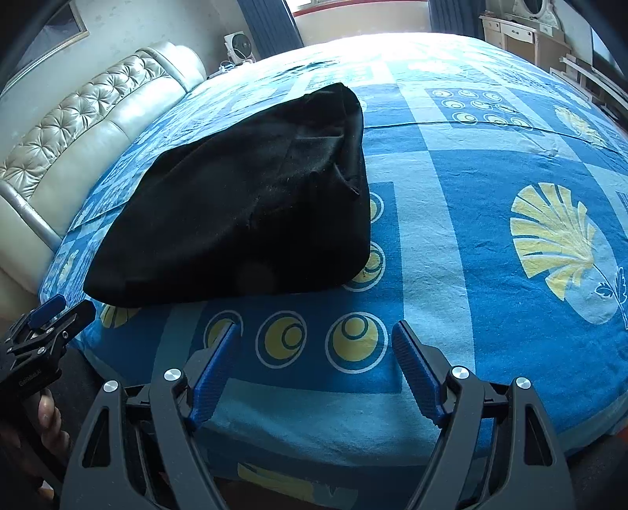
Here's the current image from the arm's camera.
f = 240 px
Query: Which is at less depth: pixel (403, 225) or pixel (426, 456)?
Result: Pixel (426, 456).
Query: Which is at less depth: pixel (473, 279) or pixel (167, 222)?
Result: Pixel (473, 279).
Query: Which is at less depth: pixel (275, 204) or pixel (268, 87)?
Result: Pixel (275, 204).
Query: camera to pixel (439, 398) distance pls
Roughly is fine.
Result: Around 6 cm.
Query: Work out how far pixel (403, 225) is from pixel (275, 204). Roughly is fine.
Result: Around 9 cm.
